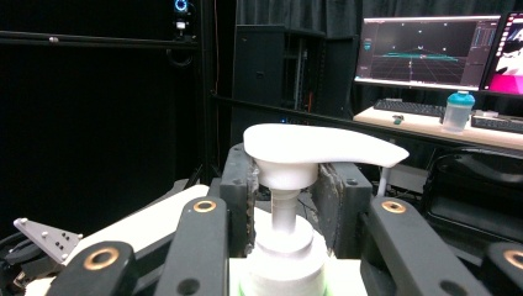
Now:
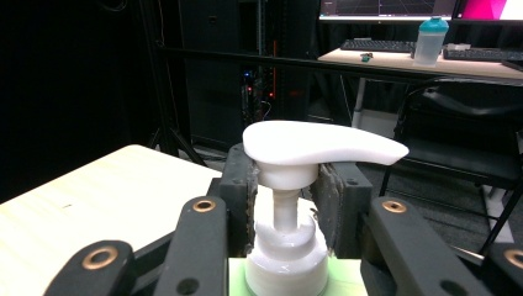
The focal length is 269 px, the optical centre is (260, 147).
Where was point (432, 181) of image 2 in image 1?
[462, 240]
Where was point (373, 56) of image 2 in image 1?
[404, 118]
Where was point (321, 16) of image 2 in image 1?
[356, 78]
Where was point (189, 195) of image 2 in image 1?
hidden
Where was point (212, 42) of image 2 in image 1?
[257, 93]
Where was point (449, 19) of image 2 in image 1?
[476, 89]
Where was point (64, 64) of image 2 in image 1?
[136, 107]
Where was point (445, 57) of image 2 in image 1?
[473, 125]
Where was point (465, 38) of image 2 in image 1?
[493, 106]
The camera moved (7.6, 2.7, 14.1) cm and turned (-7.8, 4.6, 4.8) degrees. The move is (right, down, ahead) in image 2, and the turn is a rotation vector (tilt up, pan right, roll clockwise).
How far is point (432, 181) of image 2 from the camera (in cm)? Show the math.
In image 1: (462, 240)
Lens distortion: small
Corrected for the turn = (462, 240) rotated by (7.8, -4.6, -4.8) degrees = (429, 182)
Parallax in x = 429 - 432 = -3 px, too small to triangulate
Depth by eye ~ 156.6 cm
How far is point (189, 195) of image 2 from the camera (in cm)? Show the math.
In image 1: hidden, so can't triangulate
Depth by eye ~ 49.5 cm
